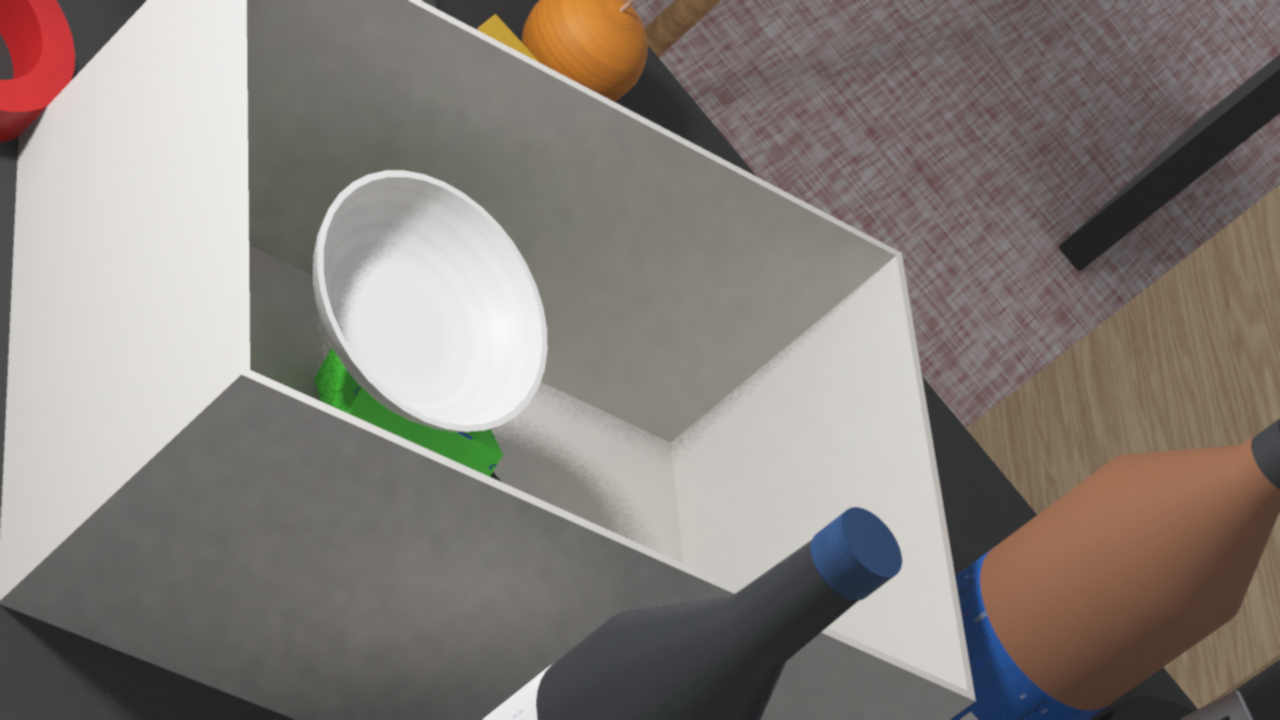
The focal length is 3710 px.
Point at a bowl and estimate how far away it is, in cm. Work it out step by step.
Pixel: (429, 303)
Endpoints: (330, 206), (527, 403)
Size in the image = √((527 - 330)² + (403 - 206)²) = 279 px
Actual size ≈ 12.2 cm
Distance from the camera = focal length · actual size / size in the image = 3710 · 12.2 / 279 = 162.2 cm
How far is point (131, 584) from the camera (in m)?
1.479
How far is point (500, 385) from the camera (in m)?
1.634
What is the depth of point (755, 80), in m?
3.613
